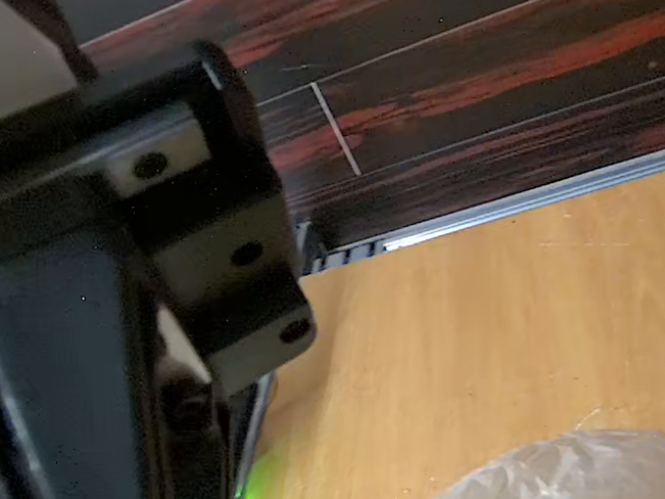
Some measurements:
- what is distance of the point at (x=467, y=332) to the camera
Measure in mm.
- around 576 mm
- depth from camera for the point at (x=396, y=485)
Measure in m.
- around 0.500 m
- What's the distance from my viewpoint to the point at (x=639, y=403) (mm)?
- around 451 mm
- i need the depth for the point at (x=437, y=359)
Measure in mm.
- around 569 mm
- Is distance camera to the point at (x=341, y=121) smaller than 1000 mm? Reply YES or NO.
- YES
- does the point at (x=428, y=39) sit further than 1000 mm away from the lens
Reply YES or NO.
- NO
